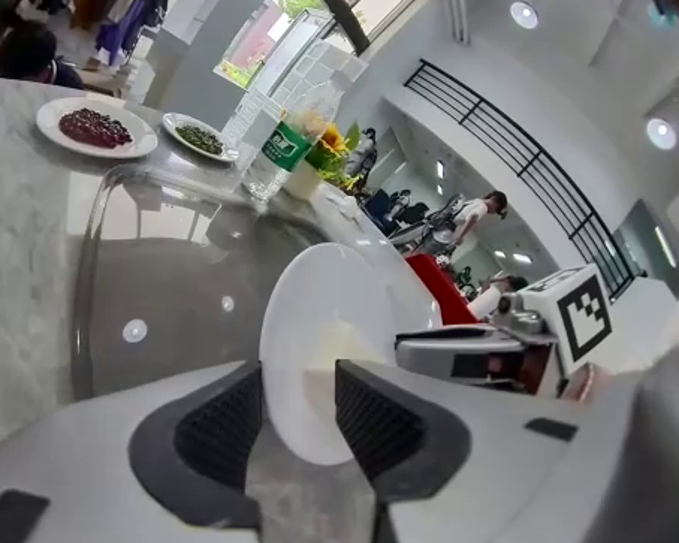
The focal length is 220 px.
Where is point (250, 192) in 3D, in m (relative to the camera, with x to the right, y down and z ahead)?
(-0.140, -0.126, 0.323)

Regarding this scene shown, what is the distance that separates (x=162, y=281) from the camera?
13.7 centimetres

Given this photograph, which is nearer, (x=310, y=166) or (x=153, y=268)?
(x=153, y=268)

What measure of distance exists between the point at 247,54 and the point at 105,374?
434.3 centimetres

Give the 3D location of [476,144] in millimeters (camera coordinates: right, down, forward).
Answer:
(2635, -2253, 3582)

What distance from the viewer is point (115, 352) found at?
88mm

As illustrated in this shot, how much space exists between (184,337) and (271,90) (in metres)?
3.995

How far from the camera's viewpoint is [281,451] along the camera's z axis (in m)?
0.127

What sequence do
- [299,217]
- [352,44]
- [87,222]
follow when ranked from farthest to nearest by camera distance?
[352,44], [299,217], [87,222]

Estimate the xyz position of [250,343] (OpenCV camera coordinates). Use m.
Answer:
(-0.070, 0.060, 0.171)

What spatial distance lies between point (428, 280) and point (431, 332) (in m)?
1.434

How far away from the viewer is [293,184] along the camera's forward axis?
0.438 m

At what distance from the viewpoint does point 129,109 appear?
19.9cm

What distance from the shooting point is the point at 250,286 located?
0.682ft

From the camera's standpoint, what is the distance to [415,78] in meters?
3.808

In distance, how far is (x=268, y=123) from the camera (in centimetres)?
240.6

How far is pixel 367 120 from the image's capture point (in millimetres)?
4291

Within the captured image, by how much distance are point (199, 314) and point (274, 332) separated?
8.5 centimetres

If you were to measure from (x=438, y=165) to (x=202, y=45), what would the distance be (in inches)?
208.60

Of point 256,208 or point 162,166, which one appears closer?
point 162,166

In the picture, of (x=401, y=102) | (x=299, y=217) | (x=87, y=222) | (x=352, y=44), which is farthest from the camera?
(x=401, y=102)

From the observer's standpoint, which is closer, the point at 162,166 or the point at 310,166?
the point at 162,166

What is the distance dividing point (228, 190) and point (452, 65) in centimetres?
585.3
